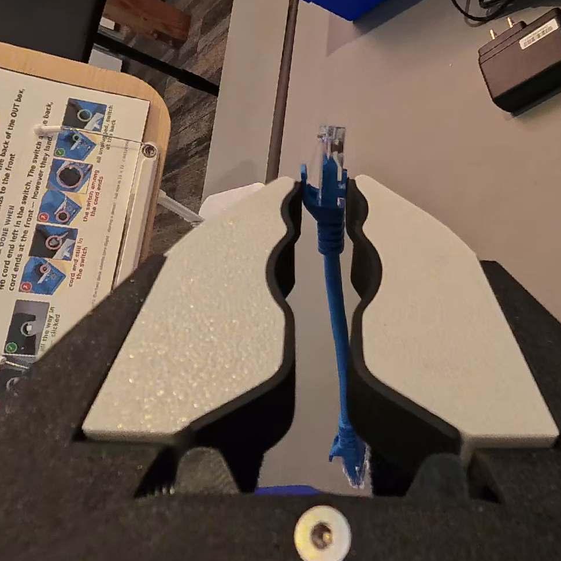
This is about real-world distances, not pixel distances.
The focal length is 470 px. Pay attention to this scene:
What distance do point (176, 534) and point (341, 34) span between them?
479mm

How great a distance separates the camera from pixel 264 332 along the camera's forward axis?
0.266 ft

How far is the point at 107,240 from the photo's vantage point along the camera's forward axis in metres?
0.41

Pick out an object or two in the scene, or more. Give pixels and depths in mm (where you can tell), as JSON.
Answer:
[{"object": "black power adapter", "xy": [533, 58], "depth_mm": 244}, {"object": "blue ethernet cord", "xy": [332, 286]}]

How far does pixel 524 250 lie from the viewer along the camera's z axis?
0.865 feet

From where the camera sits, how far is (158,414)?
0.234 feet

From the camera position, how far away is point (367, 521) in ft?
0.18

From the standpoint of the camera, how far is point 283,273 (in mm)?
102

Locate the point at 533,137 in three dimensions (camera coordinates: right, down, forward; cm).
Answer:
(15.8, -8.9, 26.4)

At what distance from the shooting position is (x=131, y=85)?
0.43 meters

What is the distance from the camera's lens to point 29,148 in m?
0.40

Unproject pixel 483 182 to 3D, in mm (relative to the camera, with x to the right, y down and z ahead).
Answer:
(136, -66, 290)
